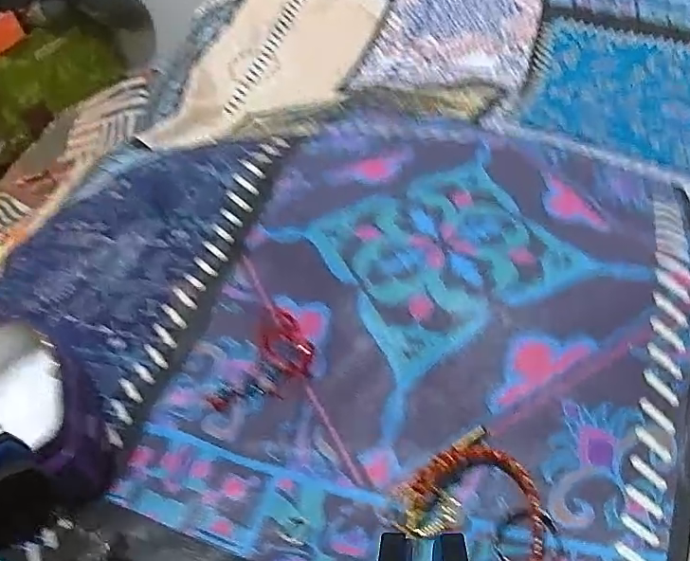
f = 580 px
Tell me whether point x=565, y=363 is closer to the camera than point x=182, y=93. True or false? True.
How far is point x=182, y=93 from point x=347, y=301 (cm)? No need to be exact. They're about 43 centimetres apart.
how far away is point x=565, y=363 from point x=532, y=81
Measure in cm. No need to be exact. Around 38 centimetres, point to point.
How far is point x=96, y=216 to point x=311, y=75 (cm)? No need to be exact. Just about 31 centimetres.
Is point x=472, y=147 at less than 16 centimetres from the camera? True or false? False.
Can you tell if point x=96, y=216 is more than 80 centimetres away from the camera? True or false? False.
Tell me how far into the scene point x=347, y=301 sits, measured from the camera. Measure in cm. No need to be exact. Estimated at 23 centimetres.
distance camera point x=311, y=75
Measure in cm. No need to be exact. The depth is 57 centimetres.
